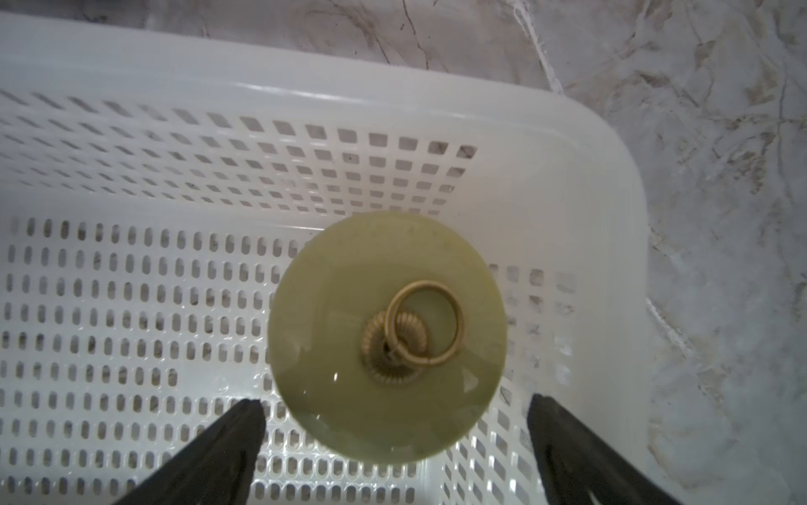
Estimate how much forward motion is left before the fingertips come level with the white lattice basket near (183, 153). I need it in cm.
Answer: Counting only the direction the gripper points, the white lattice basket near (183, 153) is ahead of the jaw tips by 5.5 centimeters.
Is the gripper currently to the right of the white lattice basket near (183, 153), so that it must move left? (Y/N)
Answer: Y
